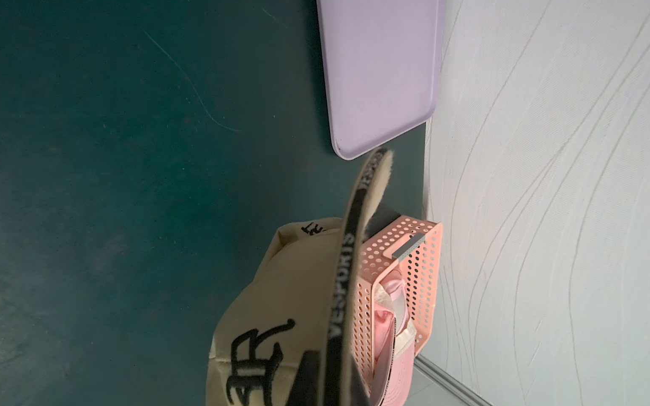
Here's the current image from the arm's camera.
* **sensor-to-green mat at column 81, row 182 distance:** 0.220 metres
* **the green mat at column 81, row 182 / the spot at pixel column 496, row 374 distance:** 0.890 metres
* **range the pink basket at column 419, row 261 to the lilac tray at column 379, row 64:** 0.369 metres
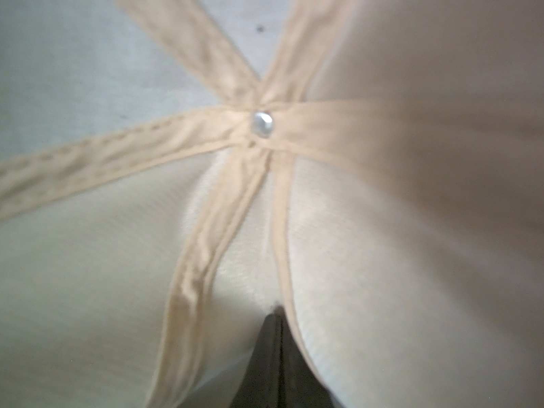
* **sensor-to-spot at pixel column 51, row 111 distance:** 0.060 metres
* **the spot at pixel column 271, row 312 / the spot at pixel column 63, row 162 distance:** 0.093 metres
* **range the spot at pixel column 226, row 79 to the spot at pixel column 153, row 149:** 0.028 metres
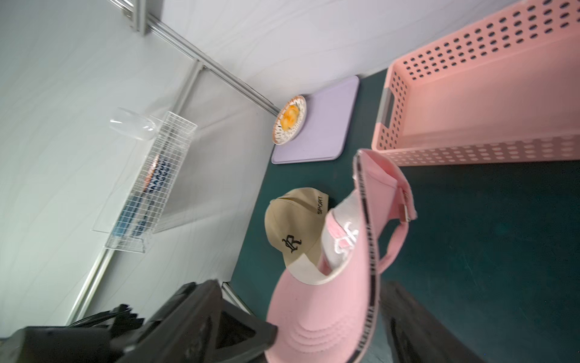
* **sensor-to-tan baseball cap at column 291, row 226 distance:** 0.499 metres
* **the spot at pixel column 141, row 25 / the tan baseball cap at column 291, row 226 distance:** 0.725 metres
* **range the spot at pixel column 70, row 99 to the spot at pixel column 453, row 80:** 0.948 metres
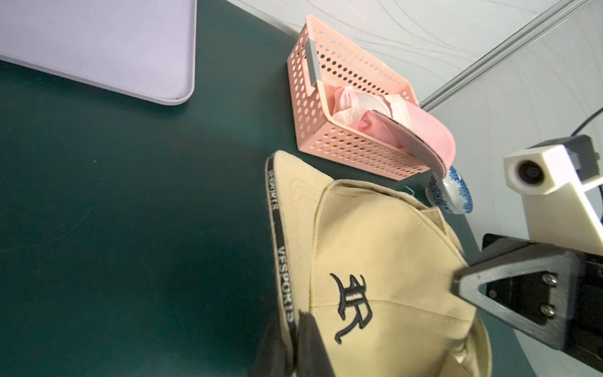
* **sensor-to-beige baseball cap at column 380, row 243 distance:** 0.191 metres
* **the spot at pixel column 569, row 335 / the beige baseball cap at column 380, row 243 distance:** 0.129 metres
* **range the spot at pixel column 563, row 106 to the spot at pixel column 445, row 263:** 0.664 metres
